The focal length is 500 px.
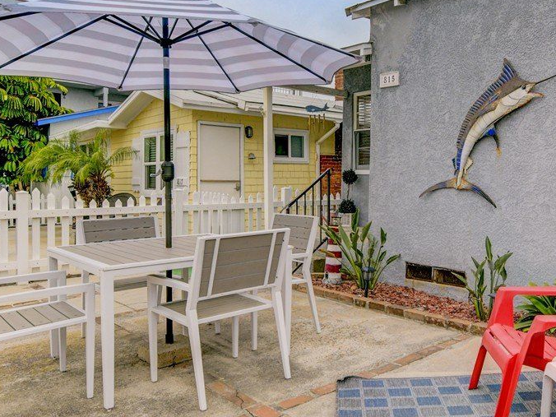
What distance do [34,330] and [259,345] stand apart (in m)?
1.66

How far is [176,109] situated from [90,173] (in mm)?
2635

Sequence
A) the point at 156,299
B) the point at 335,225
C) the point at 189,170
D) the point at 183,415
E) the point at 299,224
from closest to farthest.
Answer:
the point at 183,415 < the point at 156,299 < the point at 299,224 < the point at 335,225 < the point at 189,170

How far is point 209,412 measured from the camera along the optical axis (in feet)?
10.4

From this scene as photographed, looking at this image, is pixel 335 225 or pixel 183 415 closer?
pixel 183 415

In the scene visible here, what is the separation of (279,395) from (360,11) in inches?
184

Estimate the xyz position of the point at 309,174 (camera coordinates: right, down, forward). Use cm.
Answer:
(85, -86, 1259)

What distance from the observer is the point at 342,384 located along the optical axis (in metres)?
3.42

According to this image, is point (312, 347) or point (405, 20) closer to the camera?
point (312, 347)

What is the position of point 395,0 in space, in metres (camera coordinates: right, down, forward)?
(1.37, -2.43, 5.60)

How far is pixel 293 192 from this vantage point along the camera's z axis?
11181 millimetres

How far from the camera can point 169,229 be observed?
13.5ft

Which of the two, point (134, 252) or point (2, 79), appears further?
point (2, 79)

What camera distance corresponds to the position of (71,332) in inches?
197

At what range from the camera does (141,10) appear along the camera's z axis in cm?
306

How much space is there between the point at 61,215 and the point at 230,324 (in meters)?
3.04

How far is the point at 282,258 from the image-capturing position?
12.5ft

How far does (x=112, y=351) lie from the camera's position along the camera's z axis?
322 centimetres

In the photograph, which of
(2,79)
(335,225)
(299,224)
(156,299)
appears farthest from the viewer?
(2,79)

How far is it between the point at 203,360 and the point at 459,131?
3283mm

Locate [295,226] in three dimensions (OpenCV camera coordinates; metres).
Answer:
(0.21, 0.17, 5.05)

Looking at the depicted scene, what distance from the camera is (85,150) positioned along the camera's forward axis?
13.5 meters

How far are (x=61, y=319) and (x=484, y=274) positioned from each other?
3663 mm
